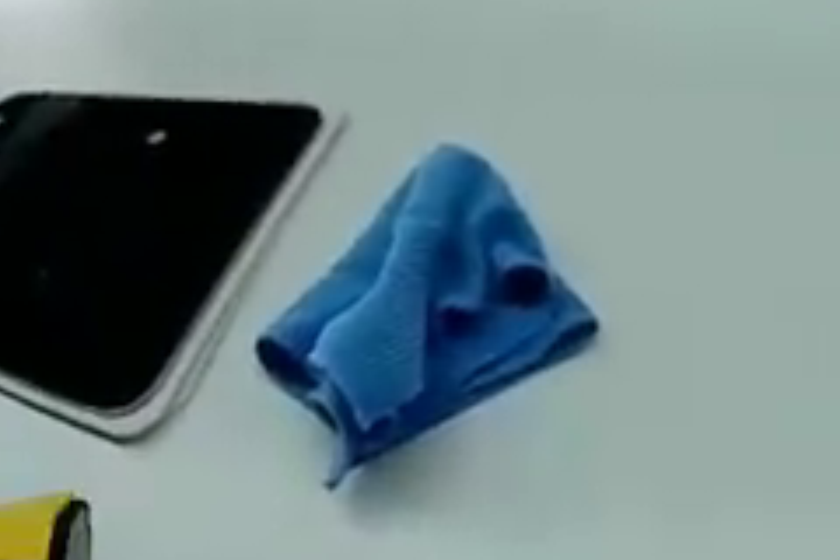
[INFO] real length of the blue cleaning cloth: 9cm.
[INFO] the blue cleaning cloth z distance from camera: 20cm.
